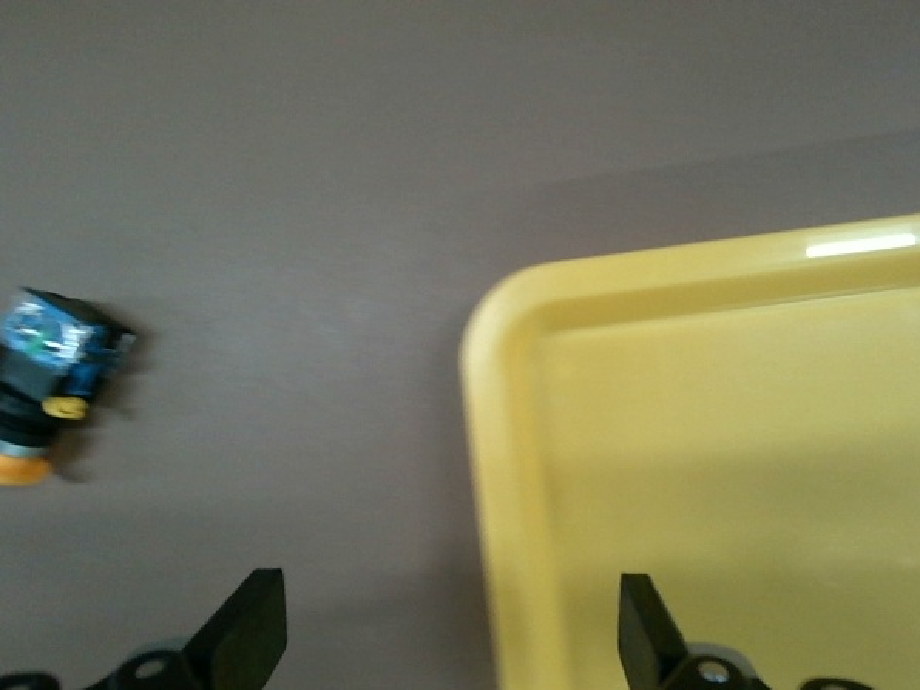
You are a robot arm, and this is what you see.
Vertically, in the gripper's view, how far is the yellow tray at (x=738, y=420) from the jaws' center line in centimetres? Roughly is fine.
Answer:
Should be 3 cm up.
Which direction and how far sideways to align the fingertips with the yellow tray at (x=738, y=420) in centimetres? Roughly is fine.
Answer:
I'd say 11 cm to the right.
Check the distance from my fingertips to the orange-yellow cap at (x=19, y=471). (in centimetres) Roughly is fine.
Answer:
Distance is 21 cm.
